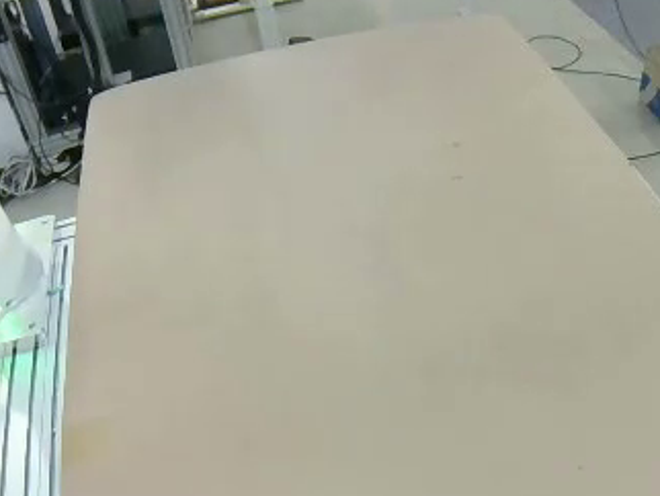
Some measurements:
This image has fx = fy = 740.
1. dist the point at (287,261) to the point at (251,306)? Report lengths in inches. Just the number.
2.5
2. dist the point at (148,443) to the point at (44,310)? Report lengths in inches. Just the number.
16.0
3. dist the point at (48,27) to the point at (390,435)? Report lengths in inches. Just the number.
99.7
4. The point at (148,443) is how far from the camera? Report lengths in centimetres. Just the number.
56.6
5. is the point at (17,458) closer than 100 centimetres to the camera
yes
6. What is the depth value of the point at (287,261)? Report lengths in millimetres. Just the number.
702
